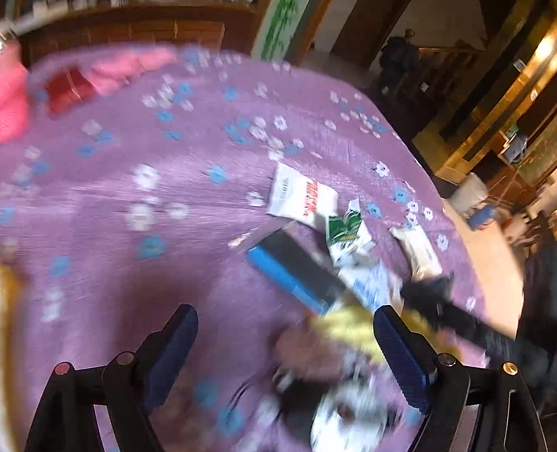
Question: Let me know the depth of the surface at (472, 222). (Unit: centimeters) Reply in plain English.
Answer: That's 195.8cm.

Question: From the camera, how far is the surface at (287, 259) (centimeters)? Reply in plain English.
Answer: Looks like 21.4cm.

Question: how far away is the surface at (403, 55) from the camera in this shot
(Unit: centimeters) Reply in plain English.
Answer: Looks like 210.4cm.

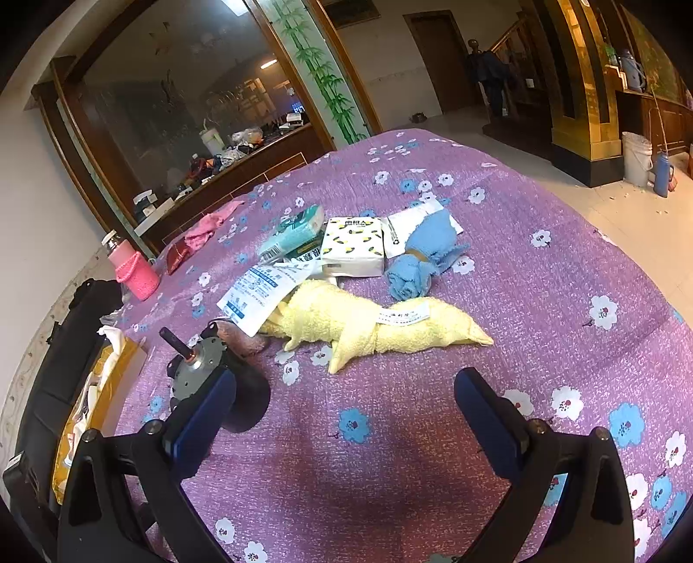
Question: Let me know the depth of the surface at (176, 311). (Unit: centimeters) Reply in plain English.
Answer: That's 36.4cm.

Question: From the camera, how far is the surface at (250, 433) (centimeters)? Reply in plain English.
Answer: Looks like 16.6cm.

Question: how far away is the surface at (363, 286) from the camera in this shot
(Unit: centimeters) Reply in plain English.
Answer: Looks like 23.1cm.

